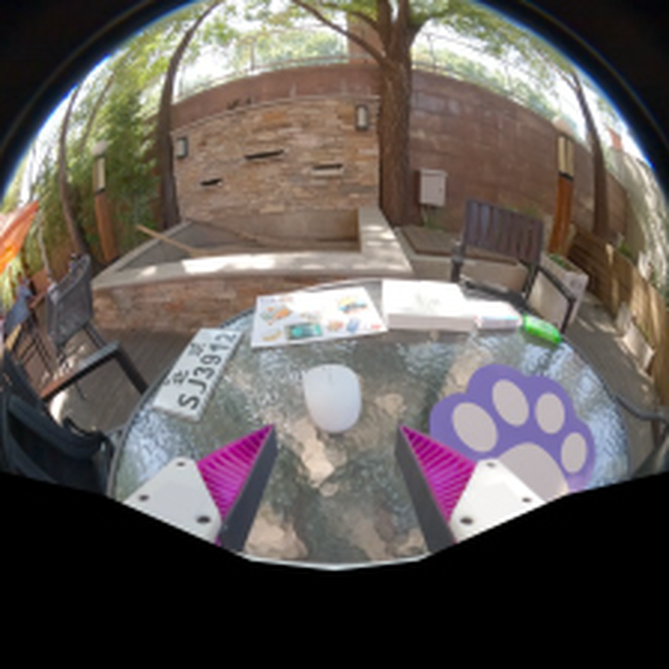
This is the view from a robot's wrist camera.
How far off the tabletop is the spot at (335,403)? 34 mm
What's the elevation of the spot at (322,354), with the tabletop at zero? 0 mm
